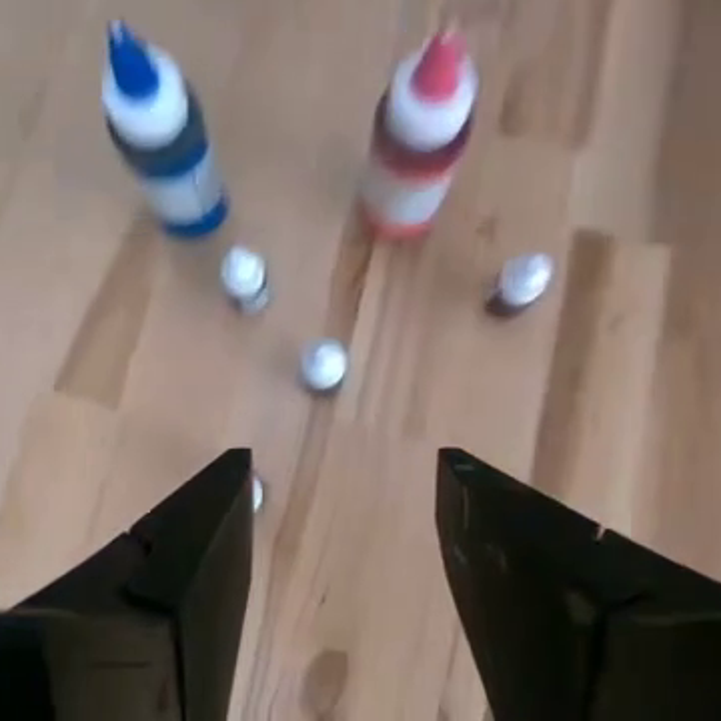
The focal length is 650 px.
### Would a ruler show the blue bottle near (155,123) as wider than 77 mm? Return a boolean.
False

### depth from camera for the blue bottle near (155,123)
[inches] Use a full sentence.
The estimated depth of the blue bottle near (155,123) from the camera is 8 in.

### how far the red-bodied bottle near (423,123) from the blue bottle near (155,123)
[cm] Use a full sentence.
Measured point to point, the red-bodied bottle near (423,123) and the blue bottle near (155,123) are 9 cm apart.

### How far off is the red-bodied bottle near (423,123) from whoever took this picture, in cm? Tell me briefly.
The red-bodied bottle near (423,123) sits 21 cm from the camera.

